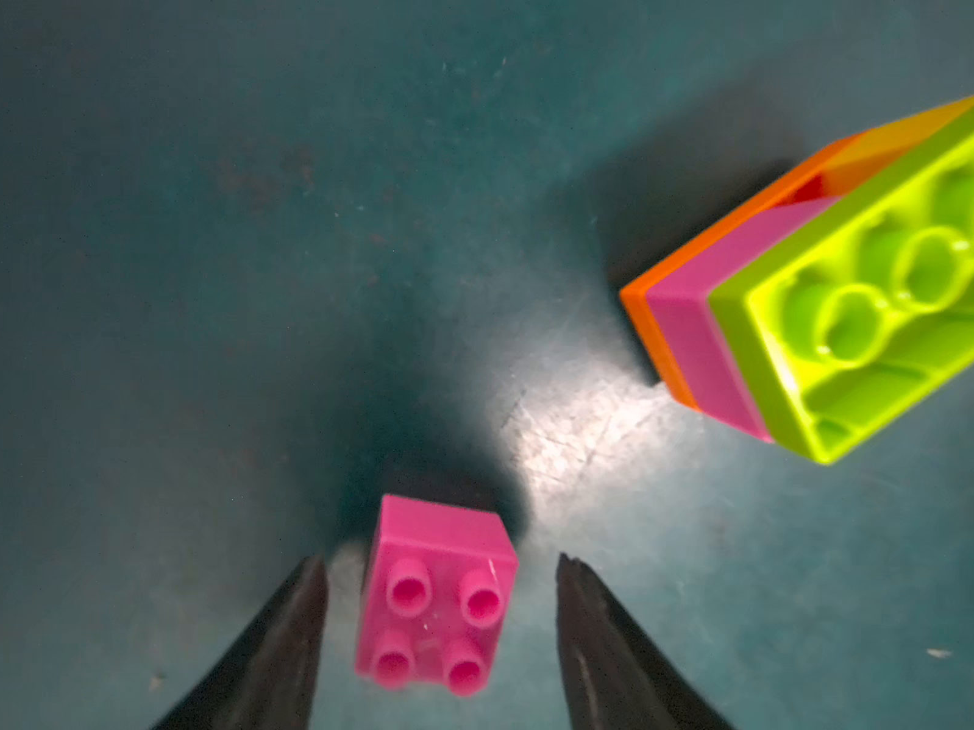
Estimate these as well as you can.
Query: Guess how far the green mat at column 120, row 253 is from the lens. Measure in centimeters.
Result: 8.8
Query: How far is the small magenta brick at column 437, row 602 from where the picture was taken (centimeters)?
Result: 8.7
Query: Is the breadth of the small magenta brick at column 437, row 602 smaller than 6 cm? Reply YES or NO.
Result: YES
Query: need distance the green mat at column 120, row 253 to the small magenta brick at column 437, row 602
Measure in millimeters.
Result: 98
